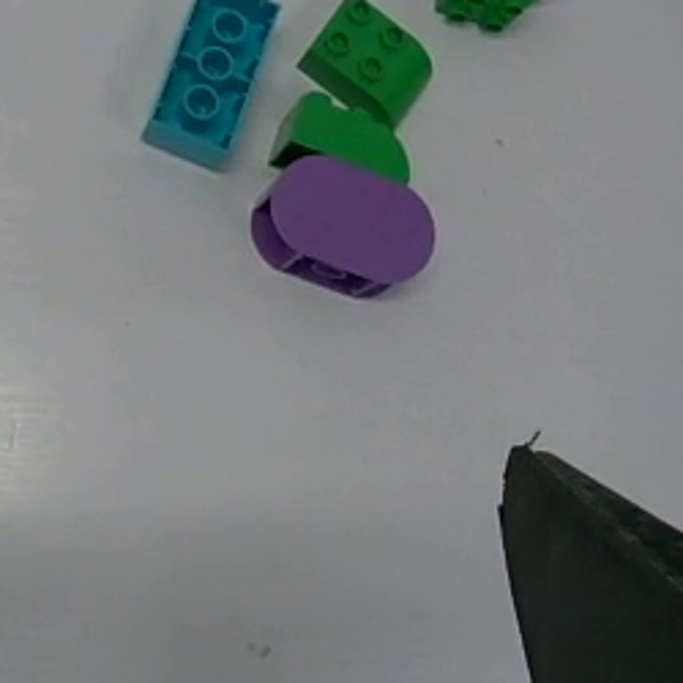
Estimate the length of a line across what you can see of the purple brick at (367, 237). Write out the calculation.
True span ≈ 6.3 cm
Opposite edges: (265, 199), (426, 259)
Span in pixels = √((426 - 265)² + (259 - 199)²) = 172 px
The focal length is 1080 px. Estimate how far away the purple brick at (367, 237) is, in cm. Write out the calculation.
Distance = focal length · true span / span in pixels = 1080 · 6.3 / 172 = 39.6 cm
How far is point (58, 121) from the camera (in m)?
0.395
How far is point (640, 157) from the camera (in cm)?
45.5
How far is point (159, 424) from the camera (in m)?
0.388
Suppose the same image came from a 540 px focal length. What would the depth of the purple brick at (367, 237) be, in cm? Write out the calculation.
Distance = focal length · true span / span in pixels = 540 · 6.3 / 172 = 19.8 cm
